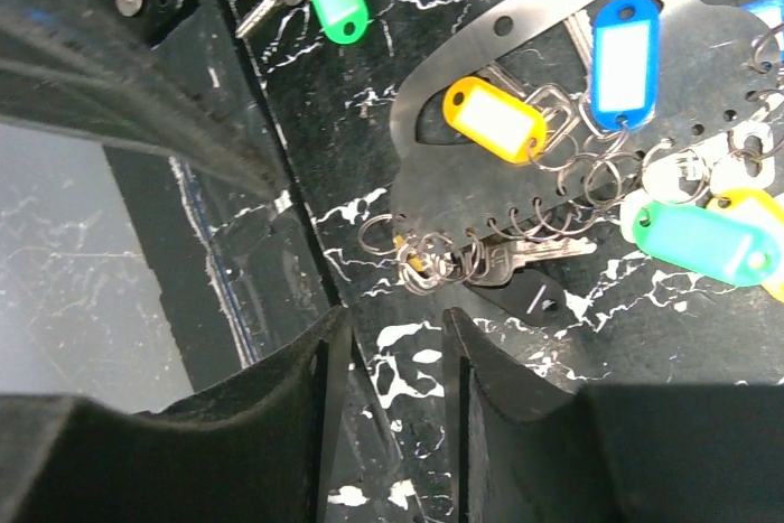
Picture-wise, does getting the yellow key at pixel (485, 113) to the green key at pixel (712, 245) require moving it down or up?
Down

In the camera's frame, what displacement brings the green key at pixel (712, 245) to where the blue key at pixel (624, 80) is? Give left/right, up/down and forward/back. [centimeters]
Left by 3.0 centimetres / up by 5.9 centimetres / forward by 0.2 centimetres

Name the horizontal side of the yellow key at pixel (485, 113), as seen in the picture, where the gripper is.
Left

